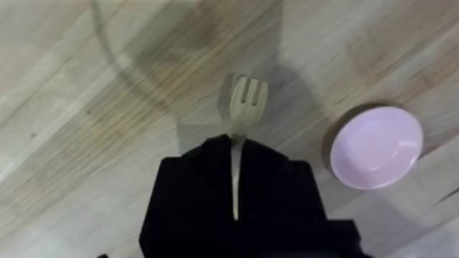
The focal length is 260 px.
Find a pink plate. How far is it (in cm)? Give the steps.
Position in the image: (376, 147)
Endpoints: (337, 177), (415, 119)
Size in the image = √((415 - 337)² + (177 - 119)²) = 97 px
Real size ≈ 7.9 cm
Distance = focal length · real size / size in the image = 260 · 7.9 / 97 = 21.2 cm
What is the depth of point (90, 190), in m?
0.242
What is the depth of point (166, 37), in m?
0.194
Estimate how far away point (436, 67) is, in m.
0.210
